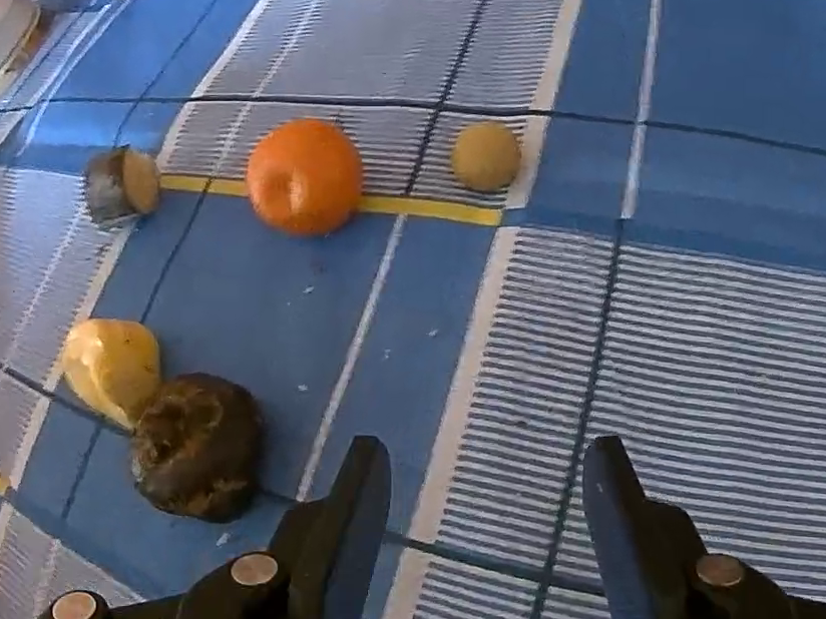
the yellow blocky fruit at (484, 155) width, estimated:
24 millimetres.
viewer distance to the yellow blocky fruit at (484, 155):
204 millimetres.
